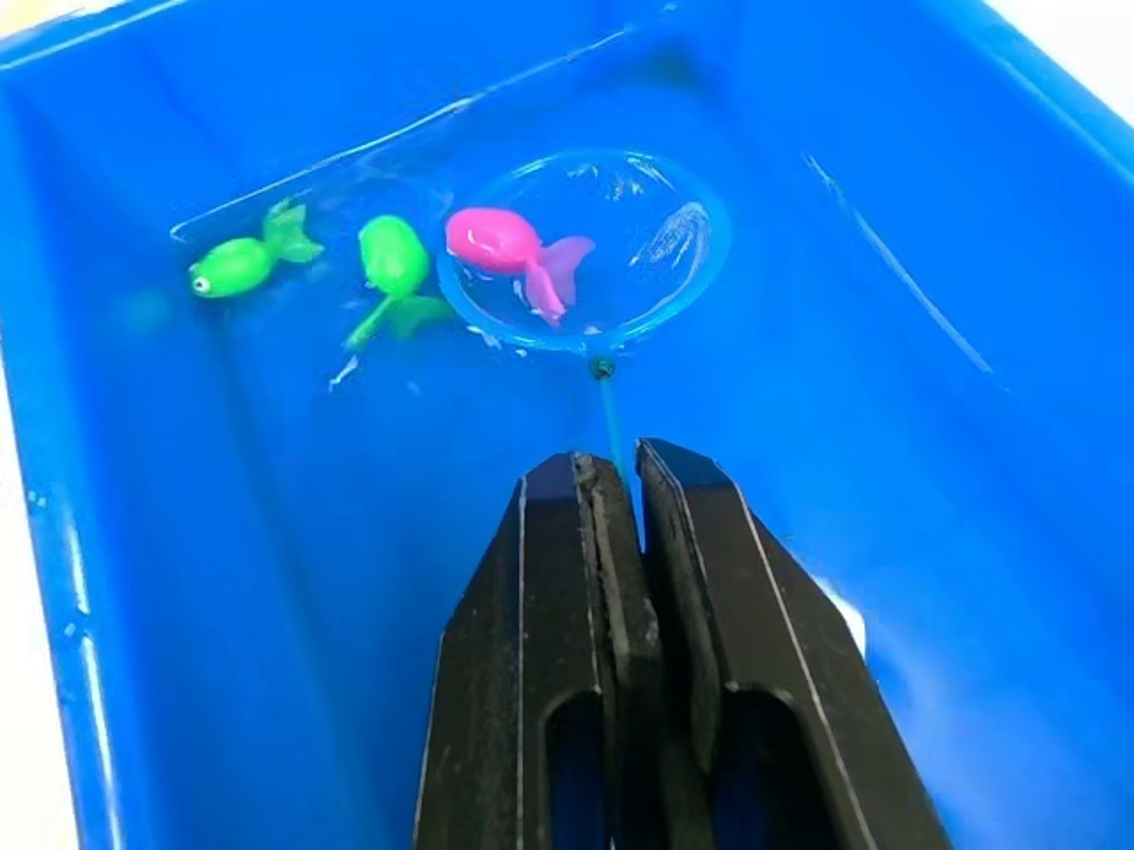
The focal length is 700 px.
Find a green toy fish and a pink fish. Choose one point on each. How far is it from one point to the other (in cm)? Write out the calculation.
Green toy fish: pixel (238, 264), depth: about 18.5 cm
Pink fish: pixel (493, 239), depth: about 16.8 cm
Gap across the image: about 7.0 cm
Depth gap = 18.5 - 16.8 = 1.7 cm
Distance = sqrt(gap across the image^2 + depth gap^2) = sqrt(7.0^2 + 1.7^2) = 7.2 cm
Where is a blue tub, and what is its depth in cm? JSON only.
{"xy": [904, 358], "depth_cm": 15.7}
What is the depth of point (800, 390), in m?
0.157
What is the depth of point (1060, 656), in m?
0.130
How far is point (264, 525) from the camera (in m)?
0.155
